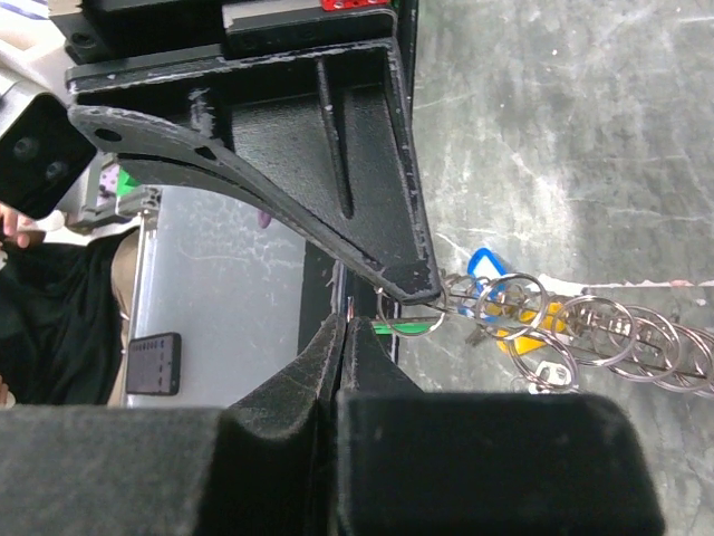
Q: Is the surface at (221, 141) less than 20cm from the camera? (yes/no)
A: Yes
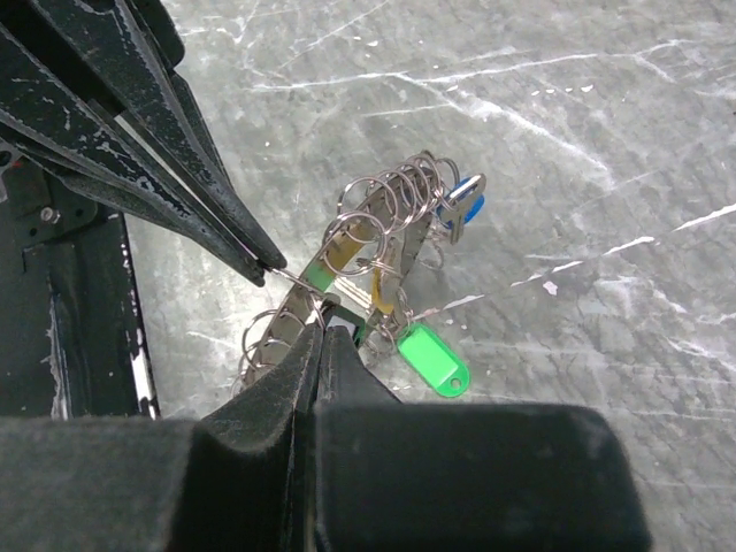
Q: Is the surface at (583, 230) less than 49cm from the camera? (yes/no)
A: Yes
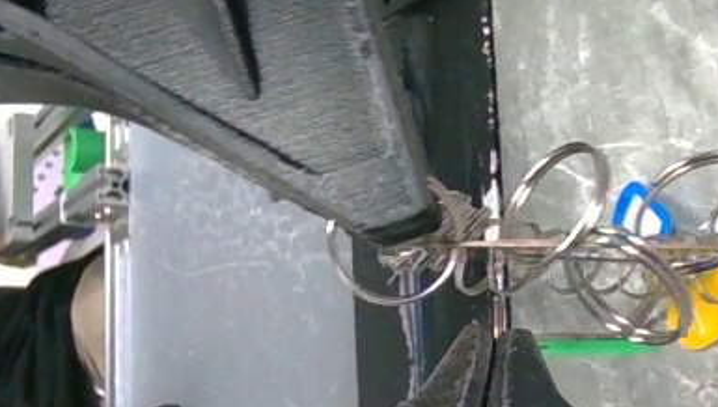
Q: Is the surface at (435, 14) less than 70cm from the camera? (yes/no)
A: Yes
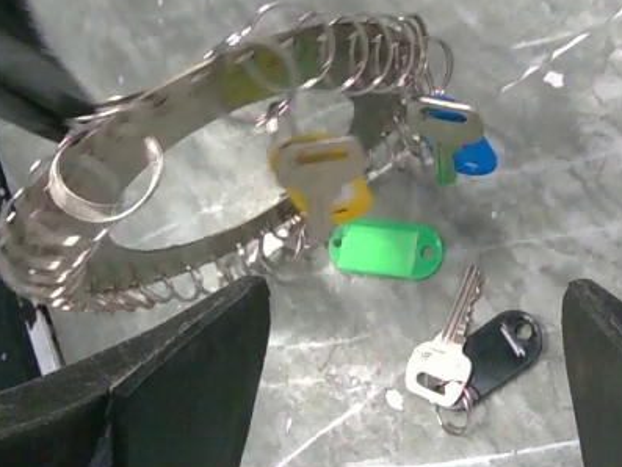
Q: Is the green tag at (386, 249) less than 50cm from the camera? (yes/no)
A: Yes
